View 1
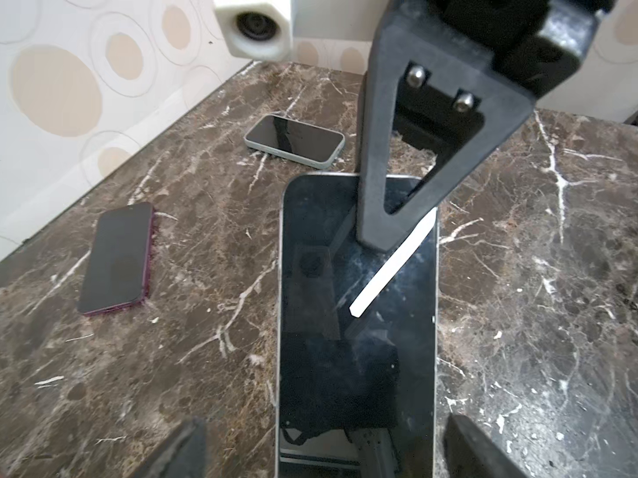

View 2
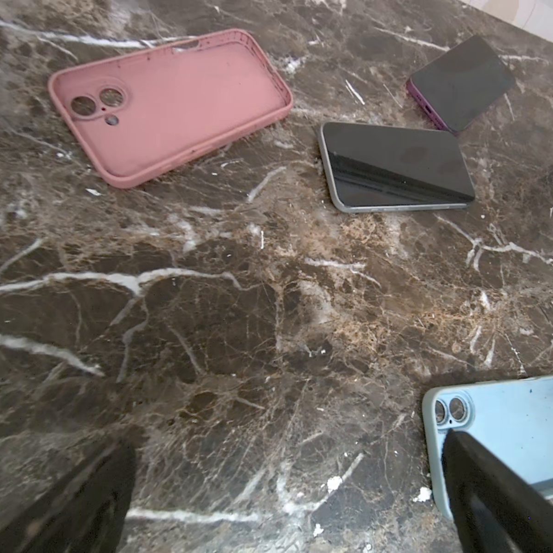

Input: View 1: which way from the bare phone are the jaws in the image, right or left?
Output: right
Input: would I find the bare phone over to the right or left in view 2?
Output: right
